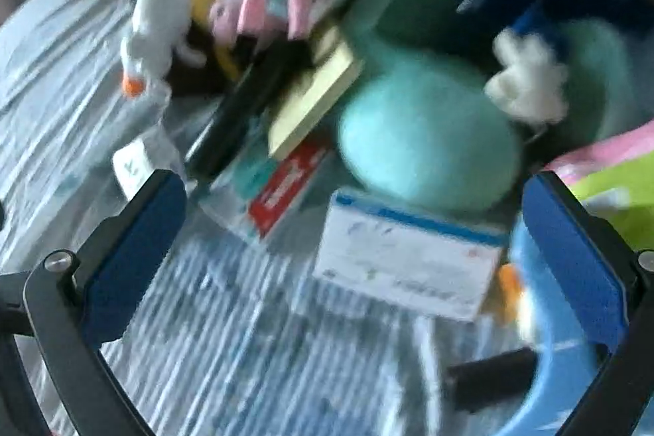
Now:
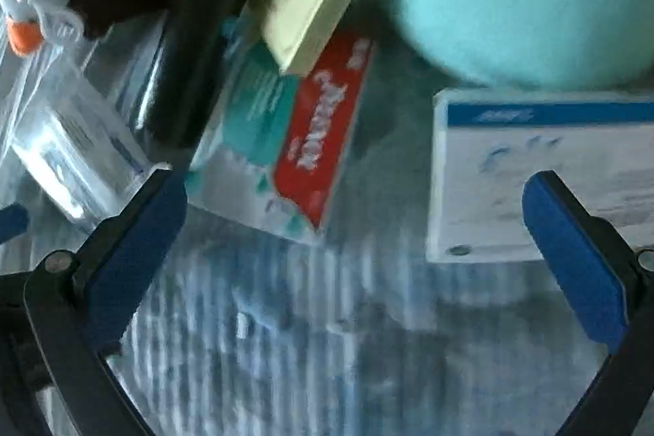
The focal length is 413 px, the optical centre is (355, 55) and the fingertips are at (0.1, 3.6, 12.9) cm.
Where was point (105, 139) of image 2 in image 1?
[167, 161]
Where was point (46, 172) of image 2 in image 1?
[123, 171]
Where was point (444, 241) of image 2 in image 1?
[322, 266]
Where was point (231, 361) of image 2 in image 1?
[191, 299]
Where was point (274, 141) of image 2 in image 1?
[256, 188]
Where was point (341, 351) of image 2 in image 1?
[252, 310]
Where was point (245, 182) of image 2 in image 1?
[234, 205]
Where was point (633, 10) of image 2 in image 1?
[459, 172]
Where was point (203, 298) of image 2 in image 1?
[190, 260]
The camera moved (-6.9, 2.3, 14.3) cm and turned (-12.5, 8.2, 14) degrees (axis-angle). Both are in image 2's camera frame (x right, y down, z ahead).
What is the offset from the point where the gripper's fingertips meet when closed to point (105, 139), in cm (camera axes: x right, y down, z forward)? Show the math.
In image 1: (167, 161)
Lens distortion: too large to triangulate
Depth ≈ 18.8 cm
Right of the camera ≈ -13.3 cm
Down from the camera ≈ 4.5 cm
From the fingertips = (right, down, depth) - fingertips = (-13.3, 4.5, 18.8) - (0.1, 3.6, 12.9) = (-13.4, 0.9, 5.9) cm
Between the fingers? no
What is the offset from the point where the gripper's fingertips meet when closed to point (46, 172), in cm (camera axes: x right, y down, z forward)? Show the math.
In image 1: (123, 171)
Lens distortion: too large to triangulate
Depth ≈ 17.8 cm
Right of the camera ≈ -17.5 cm
Down from the camera ≈ 6.7 cm
From the fingertips = (right, down, depth) - fingertips = (-17.5, 6.7, 17.8) - (0.1, 3.6, 12.9) = (-17.6, 3.1, 4.9) cm
Between the fingers? no
